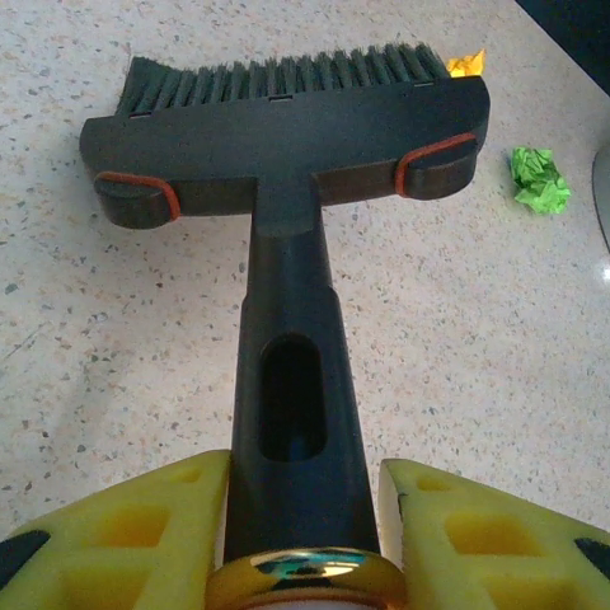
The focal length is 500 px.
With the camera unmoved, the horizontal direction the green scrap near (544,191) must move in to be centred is left.
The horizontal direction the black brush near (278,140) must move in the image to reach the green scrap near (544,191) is right.
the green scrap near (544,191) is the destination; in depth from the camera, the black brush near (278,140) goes farther
